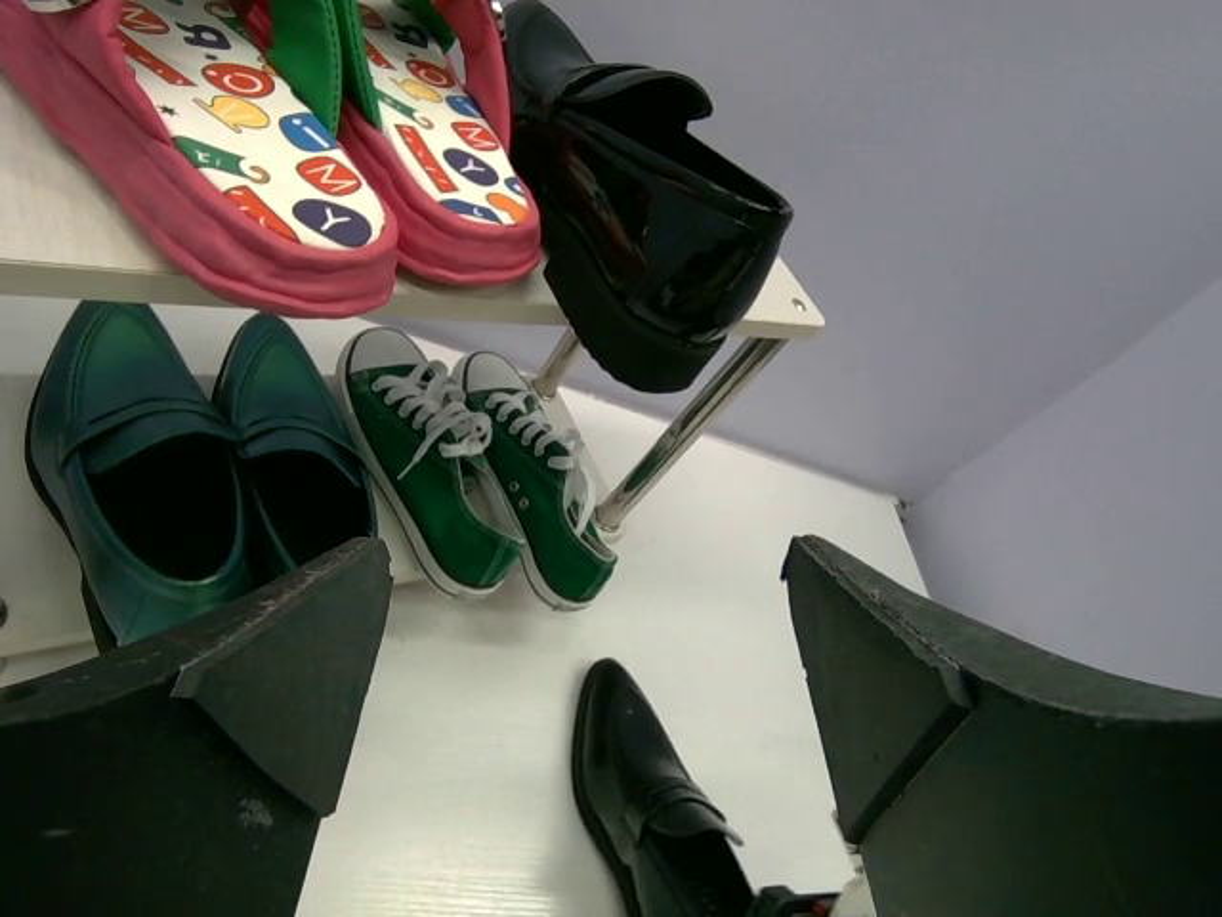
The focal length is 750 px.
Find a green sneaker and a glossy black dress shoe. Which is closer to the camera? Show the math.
Green sneaker: pixel (537, 459), depth ≈ 61.5 cm
Glossy black dress shoe: pixel (663, 839), depth ≈ 52.4 cm
Depths: 52.4 < 61.5
Closer: glossy black dress shoe
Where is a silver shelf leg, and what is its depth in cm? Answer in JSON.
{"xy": [753, 354], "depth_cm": 54.3}
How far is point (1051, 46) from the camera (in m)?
0.62
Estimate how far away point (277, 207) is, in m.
0.26
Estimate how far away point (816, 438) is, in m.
1.01
